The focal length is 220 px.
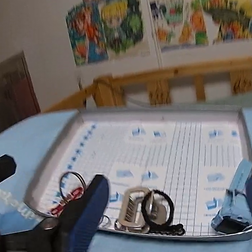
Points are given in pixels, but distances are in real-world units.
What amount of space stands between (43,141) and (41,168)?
0.111 m

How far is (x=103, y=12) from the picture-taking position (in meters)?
1.192

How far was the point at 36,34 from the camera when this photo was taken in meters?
1.442

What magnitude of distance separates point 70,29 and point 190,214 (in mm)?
1351

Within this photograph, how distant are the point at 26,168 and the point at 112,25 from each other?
1.028m

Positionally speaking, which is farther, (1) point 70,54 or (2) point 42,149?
(1) point 70,54

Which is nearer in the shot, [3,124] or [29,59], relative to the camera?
[29,59]

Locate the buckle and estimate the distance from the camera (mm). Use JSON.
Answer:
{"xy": [132, 208], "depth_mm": 283}

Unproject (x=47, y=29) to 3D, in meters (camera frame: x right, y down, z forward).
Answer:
(-0.576, -0.648, 1.388)

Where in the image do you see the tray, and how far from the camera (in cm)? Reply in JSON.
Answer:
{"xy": [243, 136], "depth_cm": 34.8}

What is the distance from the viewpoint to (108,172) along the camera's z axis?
37.7cm

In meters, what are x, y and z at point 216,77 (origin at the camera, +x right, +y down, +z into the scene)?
(0.463, -0.257, 1.075)

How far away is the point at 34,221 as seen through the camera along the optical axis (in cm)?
32.8

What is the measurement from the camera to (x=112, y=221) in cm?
30.4

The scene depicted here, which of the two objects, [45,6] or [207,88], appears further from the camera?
[45,6]

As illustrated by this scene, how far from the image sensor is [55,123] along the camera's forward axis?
55.5cm

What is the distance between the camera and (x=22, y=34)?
1.496m

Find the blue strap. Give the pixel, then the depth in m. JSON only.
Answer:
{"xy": [234, 202], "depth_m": 0.230}

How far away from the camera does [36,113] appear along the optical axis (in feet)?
5.760

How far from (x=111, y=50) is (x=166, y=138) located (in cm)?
99.3
